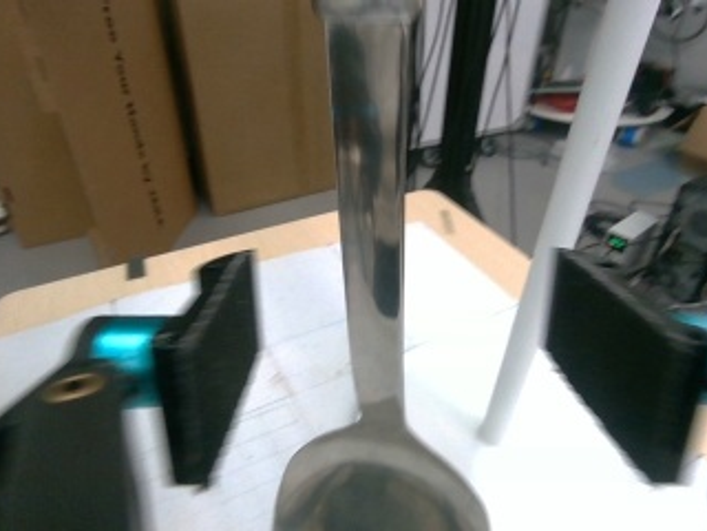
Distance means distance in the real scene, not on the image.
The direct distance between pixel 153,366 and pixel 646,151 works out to 3.08 m.
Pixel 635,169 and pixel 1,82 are 2.67 m apart.
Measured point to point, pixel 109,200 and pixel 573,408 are 1.29 m apart.
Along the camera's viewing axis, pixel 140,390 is 0.07 m out.
